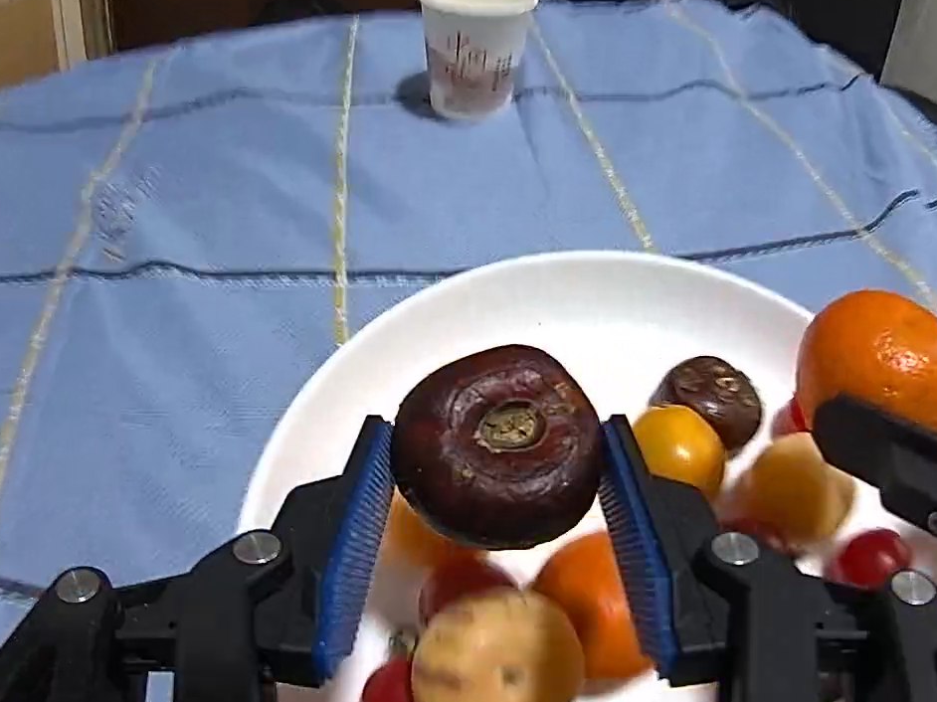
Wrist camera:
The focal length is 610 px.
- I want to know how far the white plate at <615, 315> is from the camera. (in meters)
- approx. 0.247 meters
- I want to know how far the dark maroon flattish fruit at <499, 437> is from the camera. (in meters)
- approx. 0.110 meters
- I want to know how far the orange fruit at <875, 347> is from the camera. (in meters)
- approx. 0.120 meters
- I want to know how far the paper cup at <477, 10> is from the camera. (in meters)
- approx. 0.323 meters
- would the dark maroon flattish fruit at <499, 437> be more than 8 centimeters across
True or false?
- false
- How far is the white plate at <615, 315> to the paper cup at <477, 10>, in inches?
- approx. 7.6 inches
